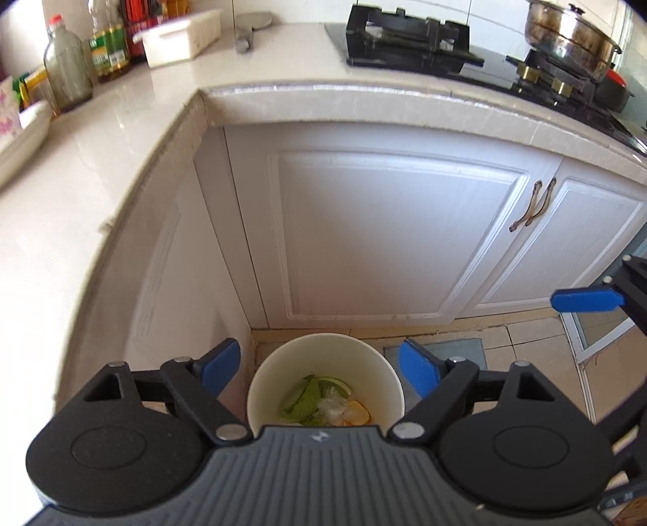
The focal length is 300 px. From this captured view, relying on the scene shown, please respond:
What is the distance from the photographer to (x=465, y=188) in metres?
0.470

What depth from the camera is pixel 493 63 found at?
44.5 cm

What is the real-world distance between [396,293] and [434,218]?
0.902 feet

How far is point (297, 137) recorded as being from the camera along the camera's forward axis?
1.296 ft

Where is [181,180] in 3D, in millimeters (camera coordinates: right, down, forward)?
(-130, -87, 253)

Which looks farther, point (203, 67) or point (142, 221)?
point (203, 67)

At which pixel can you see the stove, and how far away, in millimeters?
(409,41), 403 millimeters

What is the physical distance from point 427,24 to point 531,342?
1.166 m

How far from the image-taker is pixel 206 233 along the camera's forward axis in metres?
0.492

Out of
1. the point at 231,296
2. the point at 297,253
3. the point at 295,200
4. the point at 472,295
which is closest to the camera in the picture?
the point at 295,200

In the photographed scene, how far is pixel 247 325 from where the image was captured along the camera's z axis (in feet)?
2.764

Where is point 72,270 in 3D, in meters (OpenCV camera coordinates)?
(-0.143, -0.001, 0.131)

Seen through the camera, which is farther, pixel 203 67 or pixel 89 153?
pixel 203 67

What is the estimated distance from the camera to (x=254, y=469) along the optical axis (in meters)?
0.047

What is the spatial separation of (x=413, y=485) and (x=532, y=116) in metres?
0.464

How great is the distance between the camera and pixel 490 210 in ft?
1.678

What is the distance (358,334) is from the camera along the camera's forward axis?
968 mm

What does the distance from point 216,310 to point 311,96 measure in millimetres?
412
